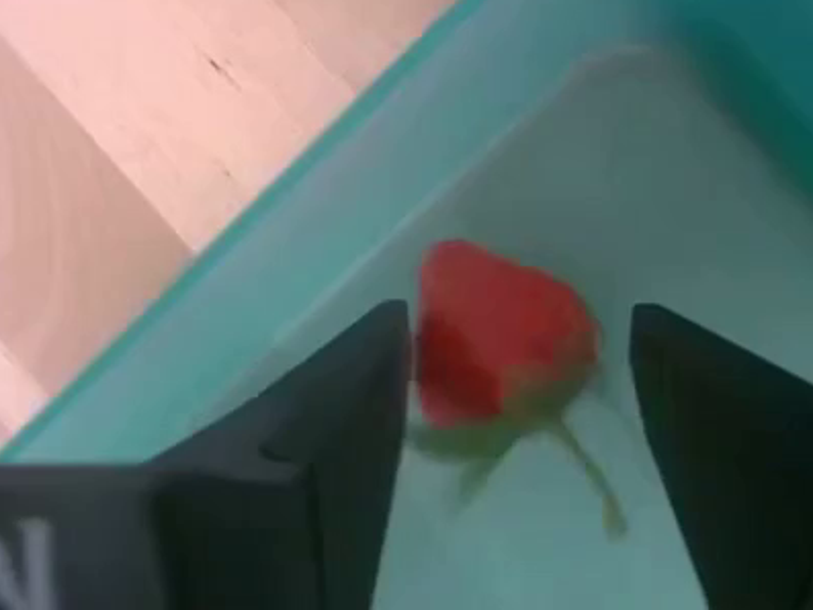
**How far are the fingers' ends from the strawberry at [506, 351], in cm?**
1.3 cm.

